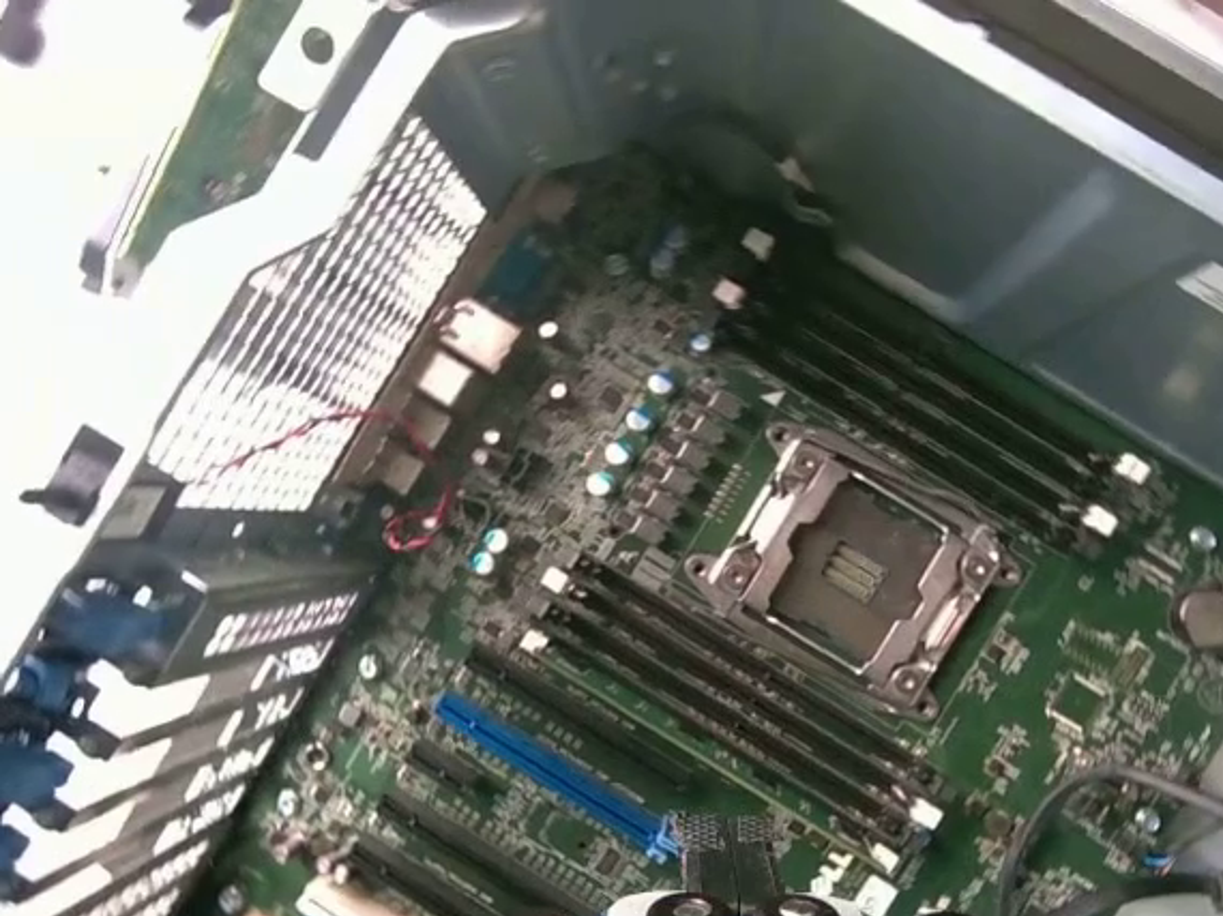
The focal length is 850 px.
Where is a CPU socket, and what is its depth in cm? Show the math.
Pixel: (855, 567)
Endpoints: (751, 506), (960, 629)
Size in the image = √((960 - 751)² + (629 - 506)²) = 243 px
Actual size ≈ 8.5 cm
Distance = focal length · actual size / size in the image = 850 · 8.5 / 243 = 29.7 cm
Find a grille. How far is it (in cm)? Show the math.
Pixel: (307, 344)
Endpoints: (209, 508), (432, 136)
Size in the image = √((432 - 209)² + (508 - 136)²) = 434 px
Actual size ≈ 11.3 cm
Distance = focal length · actual size / size in the image = 850 · 11.3 / 434 = 22.1 cm
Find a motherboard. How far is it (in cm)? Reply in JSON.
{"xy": [779, 556], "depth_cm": 29.4}
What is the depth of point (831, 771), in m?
0.299
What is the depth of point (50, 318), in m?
0.325
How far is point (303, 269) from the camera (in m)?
0.198
